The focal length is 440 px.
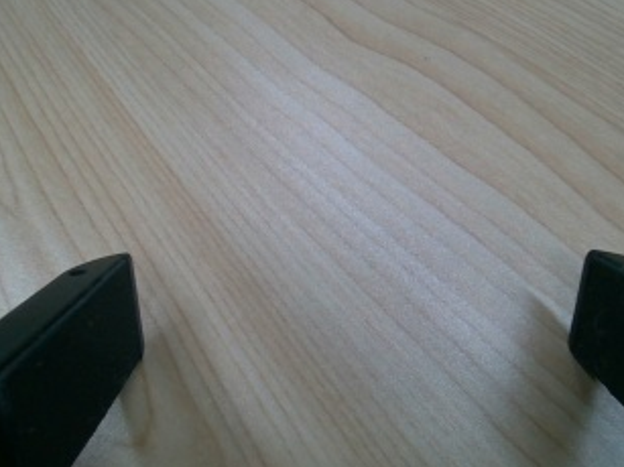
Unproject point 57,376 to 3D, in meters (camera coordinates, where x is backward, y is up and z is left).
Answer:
(-0.061, -0.020, 0.035)

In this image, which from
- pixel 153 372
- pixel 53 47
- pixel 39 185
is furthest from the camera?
pixel 53 47

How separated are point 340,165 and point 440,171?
0.026 metres

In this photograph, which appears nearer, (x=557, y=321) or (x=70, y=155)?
(x=557, y=321)

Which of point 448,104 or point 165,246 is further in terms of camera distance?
point 448,104

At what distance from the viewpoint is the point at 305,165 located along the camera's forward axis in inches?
4.61

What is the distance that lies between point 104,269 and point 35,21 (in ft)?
0.385

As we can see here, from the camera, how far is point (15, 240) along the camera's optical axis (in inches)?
4.24

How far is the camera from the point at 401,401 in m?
0.090

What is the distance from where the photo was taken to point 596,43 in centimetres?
13.9

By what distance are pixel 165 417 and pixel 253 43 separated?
11.0 centimetres

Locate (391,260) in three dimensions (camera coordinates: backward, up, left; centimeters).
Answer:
(-10.4, -0.7, -1.9)

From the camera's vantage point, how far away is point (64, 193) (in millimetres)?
114

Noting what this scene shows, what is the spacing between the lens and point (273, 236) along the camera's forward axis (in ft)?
0.353

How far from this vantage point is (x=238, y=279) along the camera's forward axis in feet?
0.336

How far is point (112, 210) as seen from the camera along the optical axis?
0.365ft

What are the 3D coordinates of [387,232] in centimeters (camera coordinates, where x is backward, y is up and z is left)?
(-10.8, 0.0, -1.8)

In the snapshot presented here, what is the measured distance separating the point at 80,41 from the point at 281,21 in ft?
0.211

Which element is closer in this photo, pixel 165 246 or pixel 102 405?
pixel 102 405

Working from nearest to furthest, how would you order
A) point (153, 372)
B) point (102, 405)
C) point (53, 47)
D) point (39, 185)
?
point (102, 405) < point (153, 372) < point (39, 185) < point (53, 47)

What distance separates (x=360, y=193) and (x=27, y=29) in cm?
12.3

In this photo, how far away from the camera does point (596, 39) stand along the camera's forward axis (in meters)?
0.139
